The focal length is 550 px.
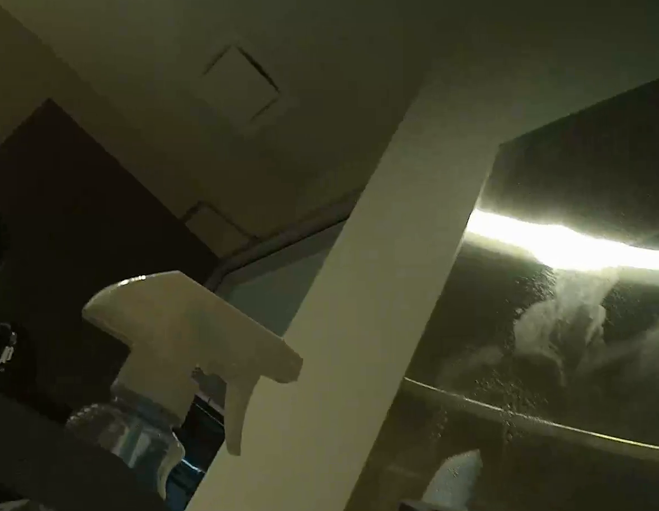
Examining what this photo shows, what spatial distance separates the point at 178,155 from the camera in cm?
228.2

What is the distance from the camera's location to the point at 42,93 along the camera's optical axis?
2.065 metres

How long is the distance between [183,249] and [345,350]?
5.530 ft

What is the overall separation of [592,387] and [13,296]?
178.2cm

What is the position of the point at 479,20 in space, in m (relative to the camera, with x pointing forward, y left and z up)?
(1.063, -0.275, 0.429)

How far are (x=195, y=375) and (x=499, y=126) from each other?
1.867ft

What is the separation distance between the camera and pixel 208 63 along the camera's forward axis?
1.944 meters

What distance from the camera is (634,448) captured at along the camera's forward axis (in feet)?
0.786

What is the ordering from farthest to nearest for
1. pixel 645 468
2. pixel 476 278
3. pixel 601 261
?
pixel 476 278 → pixel 601 261 → pixel 645 468

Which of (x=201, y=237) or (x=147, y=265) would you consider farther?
(x=201, y=237)

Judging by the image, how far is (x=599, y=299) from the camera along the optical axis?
1.054 feet

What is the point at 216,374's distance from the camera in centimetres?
22.5

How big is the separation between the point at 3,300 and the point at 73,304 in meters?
0.241

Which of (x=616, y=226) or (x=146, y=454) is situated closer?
(x=146, y=454)

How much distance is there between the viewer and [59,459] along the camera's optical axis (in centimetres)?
14.9

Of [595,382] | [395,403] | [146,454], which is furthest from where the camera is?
[395,403]

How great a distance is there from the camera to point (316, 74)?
1.825m

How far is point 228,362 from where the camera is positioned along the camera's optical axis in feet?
0.735

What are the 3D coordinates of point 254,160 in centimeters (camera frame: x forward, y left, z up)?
(216.5, 27.9, 37.6)

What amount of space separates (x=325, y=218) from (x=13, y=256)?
1.045 metres

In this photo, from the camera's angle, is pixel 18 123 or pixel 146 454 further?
pixel 18 123

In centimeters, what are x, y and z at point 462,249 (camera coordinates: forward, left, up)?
(45.6, -10.6, 0.6)

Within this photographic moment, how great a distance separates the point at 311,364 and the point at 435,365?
244mm
